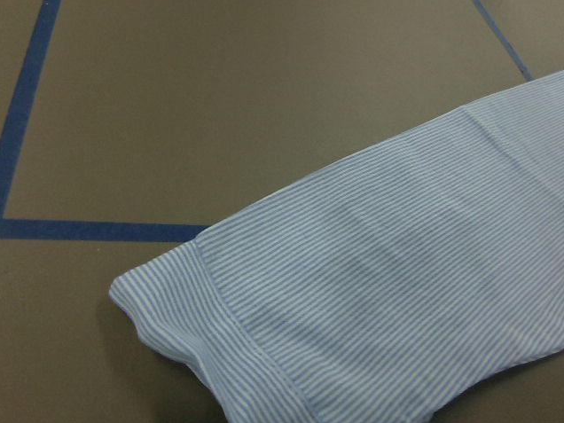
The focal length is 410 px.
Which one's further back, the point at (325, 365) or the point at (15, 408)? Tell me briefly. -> The point at (325, 365) is further away.
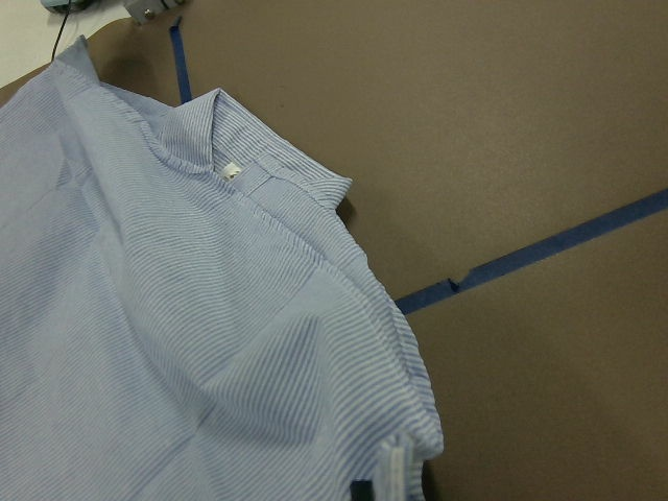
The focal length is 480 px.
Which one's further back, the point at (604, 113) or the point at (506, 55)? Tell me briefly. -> The point at (506, 55) is further away.
